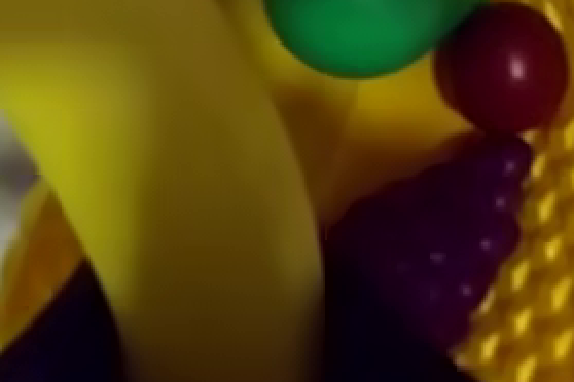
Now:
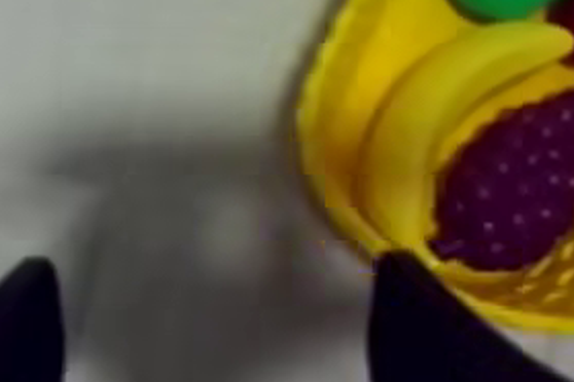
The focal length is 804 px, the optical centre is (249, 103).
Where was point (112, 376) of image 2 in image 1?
out of view
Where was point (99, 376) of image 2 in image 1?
out of view
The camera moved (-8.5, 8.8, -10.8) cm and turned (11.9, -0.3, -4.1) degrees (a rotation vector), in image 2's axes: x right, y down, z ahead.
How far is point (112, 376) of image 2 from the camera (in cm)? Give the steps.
Match in image 1: out of view, so can't triangulate
Depth ≈ 34.5 cm
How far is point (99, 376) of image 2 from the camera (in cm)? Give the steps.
Match in image 1: out of view, so can't triangulate
Depth ≈ 34.4 cm
